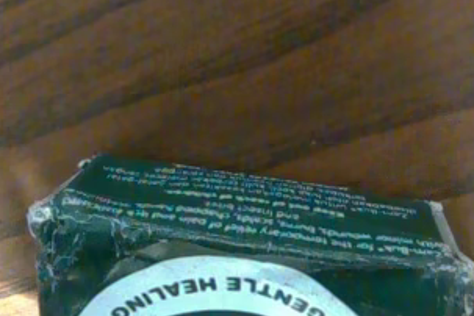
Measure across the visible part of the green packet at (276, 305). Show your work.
Real size ≈ 6.3 cm
Edge pixels: (41, 305), (473, 305)
Size in pixels = 473 − 41 = 432 px
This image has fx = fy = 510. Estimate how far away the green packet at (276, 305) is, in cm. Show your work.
Depth = focal length × real size ÷ size in pixels = 510 × 6.3 ÷ 432 = 7.4 cm
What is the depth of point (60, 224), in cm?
7.2
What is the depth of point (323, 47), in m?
0.084
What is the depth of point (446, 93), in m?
0.085
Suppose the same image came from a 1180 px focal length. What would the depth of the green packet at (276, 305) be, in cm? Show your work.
Depth = focal length × real size ÷ size in pixels = 1180 × 6.3 ÷ 432 = 17.2 cm
